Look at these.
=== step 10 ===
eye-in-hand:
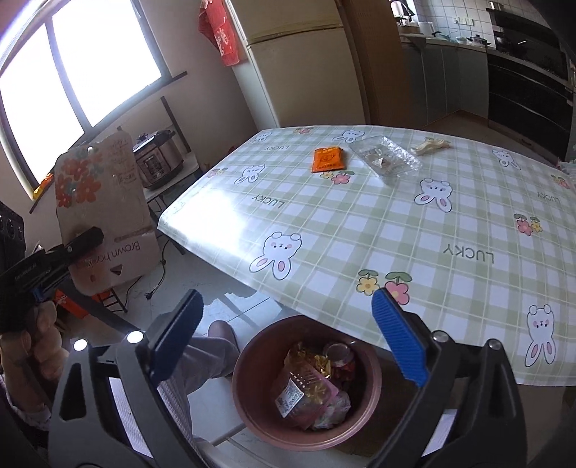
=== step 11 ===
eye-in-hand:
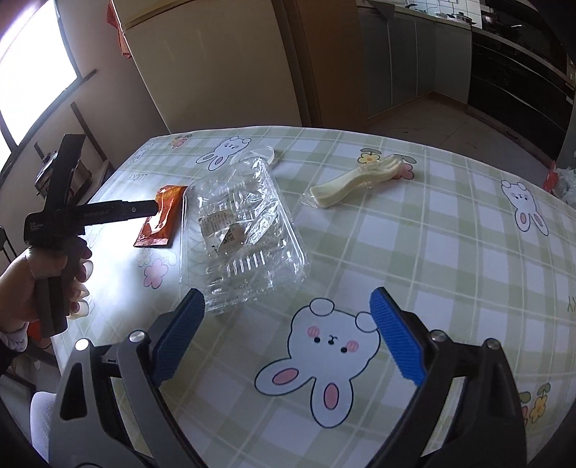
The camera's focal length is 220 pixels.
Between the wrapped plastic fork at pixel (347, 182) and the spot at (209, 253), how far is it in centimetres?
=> 16.4 cm
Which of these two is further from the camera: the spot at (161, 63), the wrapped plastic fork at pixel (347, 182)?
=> The spot at (161, 63)
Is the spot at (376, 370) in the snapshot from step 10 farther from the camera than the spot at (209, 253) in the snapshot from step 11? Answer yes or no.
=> Yes
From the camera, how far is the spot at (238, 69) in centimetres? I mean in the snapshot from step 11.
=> 55.5 cm
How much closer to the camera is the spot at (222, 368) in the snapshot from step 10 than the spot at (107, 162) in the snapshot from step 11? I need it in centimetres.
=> 26.2 cm
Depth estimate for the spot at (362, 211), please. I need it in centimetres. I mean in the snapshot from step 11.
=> 21.5 cm
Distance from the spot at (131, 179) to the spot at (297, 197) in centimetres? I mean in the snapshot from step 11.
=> 42.1 cm
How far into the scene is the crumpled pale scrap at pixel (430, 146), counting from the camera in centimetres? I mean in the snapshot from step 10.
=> 44.3 cm
